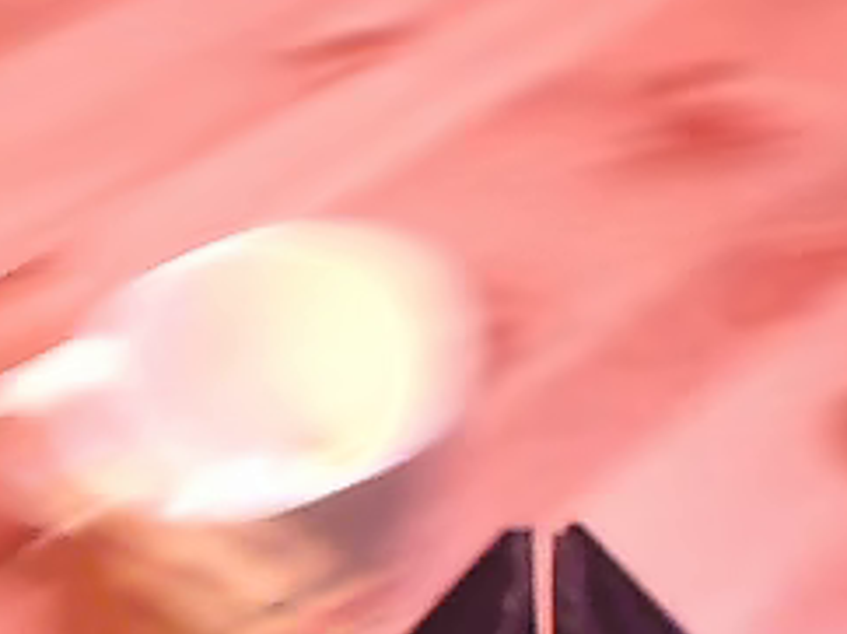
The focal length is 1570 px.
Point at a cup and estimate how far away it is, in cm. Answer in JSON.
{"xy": [236, 439], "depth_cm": 41.7}
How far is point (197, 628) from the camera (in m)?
0.394
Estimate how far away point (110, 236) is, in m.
0.508
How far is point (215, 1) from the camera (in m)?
0.598
